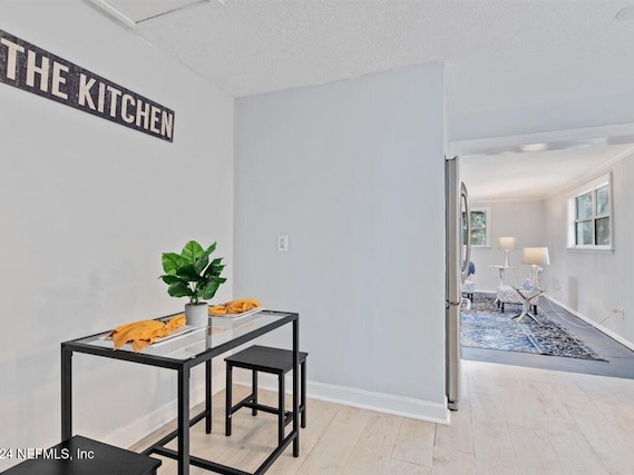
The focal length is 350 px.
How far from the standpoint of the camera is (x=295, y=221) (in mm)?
2733

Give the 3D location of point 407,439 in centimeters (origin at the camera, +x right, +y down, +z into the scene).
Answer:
(54, 120, 205)

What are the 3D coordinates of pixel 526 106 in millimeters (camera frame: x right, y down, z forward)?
(1797, -1127, 2933)

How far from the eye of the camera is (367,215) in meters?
2.51

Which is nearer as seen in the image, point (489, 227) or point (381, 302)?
point (381, 302)

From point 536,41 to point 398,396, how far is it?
2421 millimetres

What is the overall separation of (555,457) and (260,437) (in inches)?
65.1

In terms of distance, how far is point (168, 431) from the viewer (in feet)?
7.19

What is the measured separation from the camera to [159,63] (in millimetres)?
2243

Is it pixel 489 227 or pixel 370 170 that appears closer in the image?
pixel 370 170

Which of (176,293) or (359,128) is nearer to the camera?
(176,293)

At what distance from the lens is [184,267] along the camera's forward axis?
1.57 metres

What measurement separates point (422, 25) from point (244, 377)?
279 centimetres

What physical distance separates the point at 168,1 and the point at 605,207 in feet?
19.3

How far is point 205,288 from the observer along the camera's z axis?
1605 millimetres

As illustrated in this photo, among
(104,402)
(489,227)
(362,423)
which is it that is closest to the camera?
(104,402)

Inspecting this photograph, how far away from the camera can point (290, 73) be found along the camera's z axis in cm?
251

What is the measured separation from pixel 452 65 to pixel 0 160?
2556 millimetres

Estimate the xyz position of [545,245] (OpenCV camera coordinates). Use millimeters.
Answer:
(5379, 183, 8038)

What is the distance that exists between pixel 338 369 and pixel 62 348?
1744mm

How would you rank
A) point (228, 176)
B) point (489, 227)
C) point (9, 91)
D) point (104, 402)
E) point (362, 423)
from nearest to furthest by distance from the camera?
1. point (9, 91)
2. point (104, 402)
3. point (362, 423)
4. point (228, 176)
5. point (489, 227)

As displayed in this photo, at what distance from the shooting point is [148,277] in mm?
2160

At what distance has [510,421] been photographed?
2.26 metres
